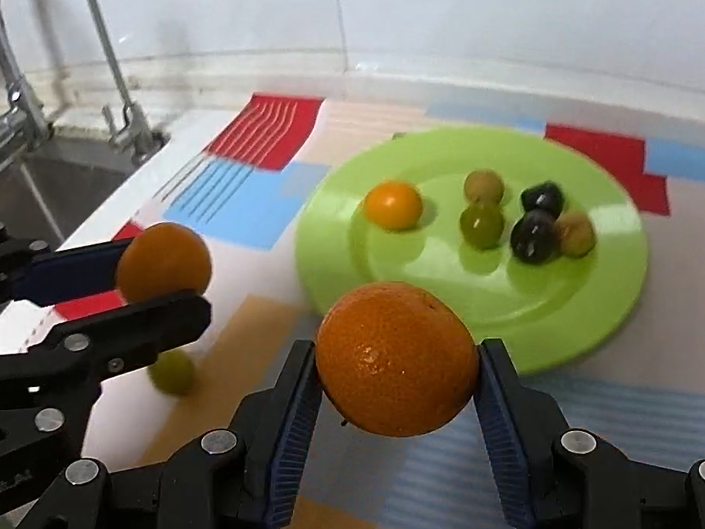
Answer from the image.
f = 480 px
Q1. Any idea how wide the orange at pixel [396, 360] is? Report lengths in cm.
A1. ~4.0 cm

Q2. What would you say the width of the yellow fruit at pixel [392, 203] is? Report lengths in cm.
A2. ~3.9 cm

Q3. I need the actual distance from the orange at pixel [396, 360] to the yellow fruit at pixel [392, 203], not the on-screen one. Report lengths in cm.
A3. ~20.3 cm

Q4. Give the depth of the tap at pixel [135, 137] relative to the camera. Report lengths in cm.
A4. ~45.4 cm

